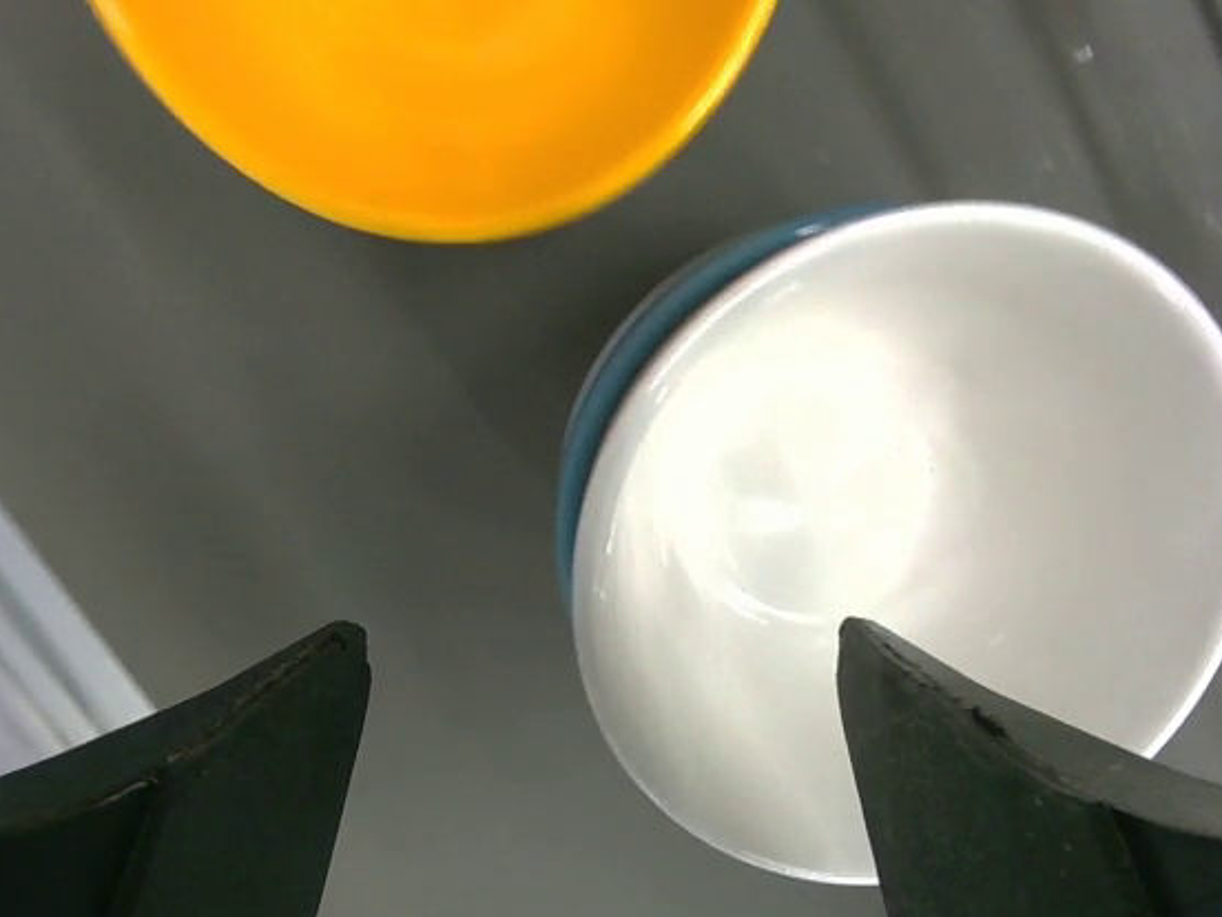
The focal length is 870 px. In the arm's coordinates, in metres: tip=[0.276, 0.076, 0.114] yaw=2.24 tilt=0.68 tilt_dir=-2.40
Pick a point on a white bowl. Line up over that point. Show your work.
White bowl: at (964, 426)
Where the gripper would land: (622, 533)
Gap right in the image ≈ 0.074 m
Gap up in the image ≈ 0.034 m
Image right, in the arm's axes = (cos(yaw), sin(yaw)) = (cos(2.24), sin(2.24)) = (-0.620, 0.784)
Image up, in the arm's axes = (-sin(yaw), cos(yaw)) = (-0.784, -0.620)
Move = gap right * image right + gap up * image up = 0.074 * (-0.620, 0.784) + 0.034 * (-0.784, -0.620) = (-0.073, 0.037) m
New position = tip + move = (0.276, 0.076) + (-0.073, 0.037) = (0.203, 0.113) m
Distance to move = sqrt((-0.073)^2 + 0.037^2) = 0.082 m
Lined up already (within 0.02 m)? 0.082 >= 0.02, so no
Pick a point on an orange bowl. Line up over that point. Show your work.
Orange bowl: at (421, 120)
Where the gripper would land: (622, 533)
Gap right in the image ≈ -0.033 m
Gap up in the image ≈ 0.091 m
Image right, in the arm's axes = (cos(yaw), sin(yaw)) = (cos(2.24), sin(2.24)) = (-0.620, 0.784)
Image up, in the arm's axes = (-sin(yaw), cos(yaw)) = (-0.784, -0.620)
Move = gap right * image right + gap up * image up = -0.033 * (-0.620, 0.784) + 0.091 * (-0.784, -0.620) = (-0.051, -0.082) m
New position = tip + move = (0.276, 0.076) + (-0.051, -0.082) = (0.225, -0.006) m
Distance to move = sqrt((-0.051)^2 + (-0.082)^2) = 0.097 m
Lined up already (within 0.02 m)? 0.097 >= 0.02, so no
